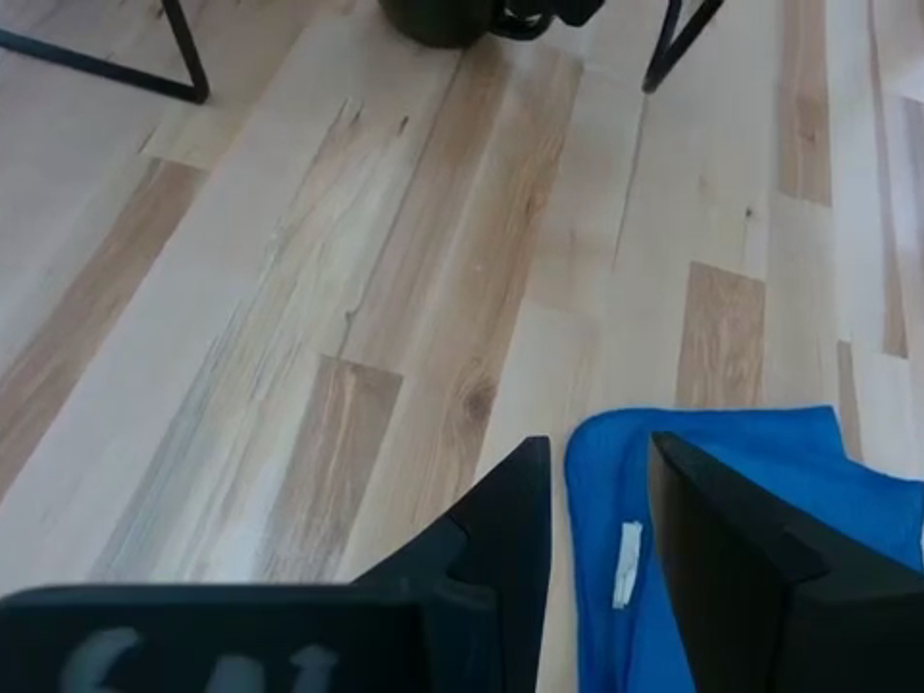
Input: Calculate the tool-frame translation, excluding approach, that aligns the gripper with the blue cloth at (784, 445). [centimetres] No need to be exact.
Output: It's 11 cm to the right and 9 cm down in the gripper's frame.
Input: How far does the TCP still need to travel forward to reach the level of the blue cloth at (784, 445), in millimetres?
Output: 178 mm in the pointing direction.
